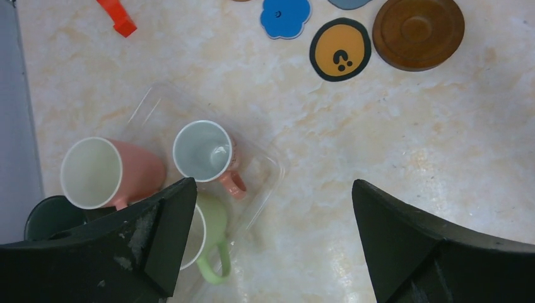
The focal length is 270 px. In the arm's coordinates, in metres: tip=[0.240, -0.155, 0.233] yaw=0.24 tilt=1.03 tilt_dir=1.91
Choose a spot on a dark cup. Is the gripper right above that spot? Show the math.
Dark cup: pixel (53, 215)
Going straight down, the gripper lands at: (299, 191)
Offset right in the image ≈ -0.312 m
Offset up in the image ≈ -0.032 m
Image right, in the arm's axes = (cos(yaw), sin(yaw)) = (cos(0.24), sin(0.24)) = (0.971, 0.238)
Image up, in the arm's axes = (-sin(yaw), cos(yaw)) = (-0.238, 0.971)
Move = offset right × image right + offset up × image up = -0.312 × (0.971, 0.238) + (-0.032) × (-0.238, 0.971) = (-0.295, -0.105) m
Target = tip + move = (0.240, -0.155) + (-0.295, -0.105) = (-0.055, -0.260) m
Distance to move = √((-0.295)² + (-0.105)²) = 0.313 m
Lined up (within 0.02 m)? 0.313 ≥ 0.02, so no
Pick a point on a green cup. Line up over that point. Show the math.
Green cup: pixel (211, 230)
Going straight down, the gripper lands at: (299, 191)
Offset right in the image ≈ -0.089 m
Offset up in the image ≈ -0.042 m
Image right, in the arm's axes = (cos(yaw), sin(yaw)) = (cos(0.24), sin(0.24)) = (0.971, 0.238)
Image up, in the arm's axes = (-sin(yaw), cos(yaw)) = (-0.238, 0.971)
Move = offset right × image right + offset up × image up = -0.089 × (0.971, 0.238) + (-0.042) × (-0.238, 0.971) = (-0.076, -0.062) m
Target = tip + move = (0.240, -0.155) + (-0.076, -0.062) = (0.164, -0.217) m
Distance to move = √((-0.076)² + (-0.062)²) = 0.098 m
Lined up already (within 0.02 m)? 0.098 ≥ 0.02, so no
